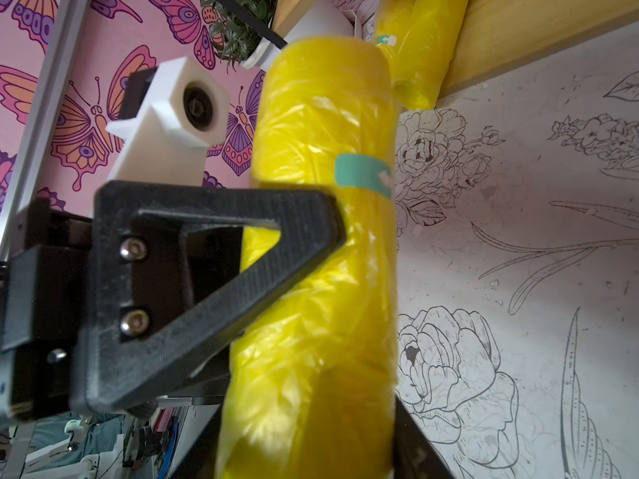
1. If the arm is centered on the potted plant at column 239, row 45 and needs to be centered on the teal label at column 360, row 171, does it move right or left in the camera view?
right
2. If the camera fired its flash, would the outermost yellow roll at column 309, row 400 catch less of that light than the potted plant at column 239, row 45?
no
3. If you scatter-plot the objects' pixel coordinates on matplotlib's default y-up axes without inverting them, which of the outermost yellow roll at column 309, row 400 or the potted plant at column 239, row 45 is plotted lower?
the potted plant
4. Looking from the camera, on which side of the potted plant at column 239, row 45 would you fail to find the teal label at column 360, row 171, right or left?
left
5. To stretch a string straight from the camera to one object, which needs the shorter string, the potted plant at column 239, row 45 or the teal label at column 360, row 171?
the teal label
